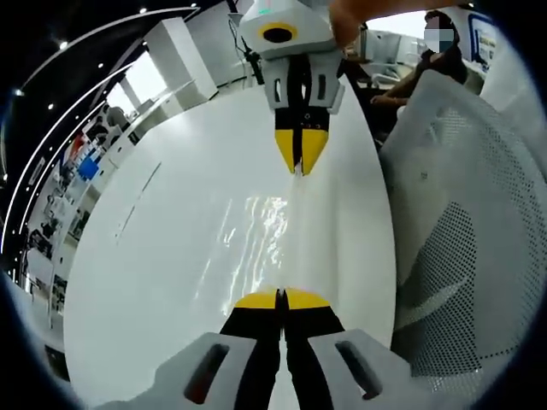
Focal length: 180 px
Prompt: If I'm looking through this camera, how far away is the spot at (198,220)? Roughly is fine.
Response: About 28 cm

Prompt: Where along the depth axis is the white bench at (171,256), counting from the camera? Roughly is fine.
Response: About 25 cm

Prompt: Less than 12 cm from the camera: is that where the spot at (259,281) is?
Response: No

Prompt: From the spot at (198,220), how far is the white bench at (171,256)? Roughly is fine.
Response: About 8 cm

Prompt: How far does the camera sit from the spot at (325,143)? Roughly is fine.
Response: About 16 cm

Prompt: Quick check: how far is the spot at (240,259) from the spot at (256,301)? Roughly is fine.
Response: About 14 cm

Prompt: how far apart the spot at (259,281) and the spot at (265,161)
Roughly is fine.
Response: About 21 cm

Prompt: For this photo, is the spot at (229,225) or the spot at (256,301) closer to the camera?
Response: The spot at (256,301)

